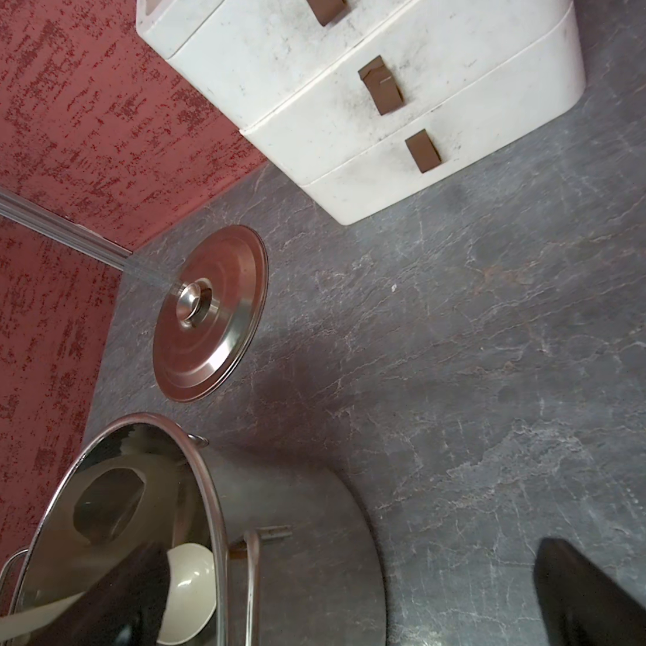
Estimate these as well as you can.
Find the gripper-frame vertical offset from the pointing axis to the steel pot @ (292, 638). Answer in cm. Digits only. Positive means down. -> 15.5
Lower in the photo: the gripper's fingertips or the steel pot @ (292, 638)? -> the steel pot @ (292, 638)
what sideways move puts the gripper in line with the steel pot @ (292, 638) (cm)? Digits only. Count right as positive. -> -3.2
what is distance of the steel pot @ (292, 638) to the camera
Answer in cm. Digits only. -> 22.5
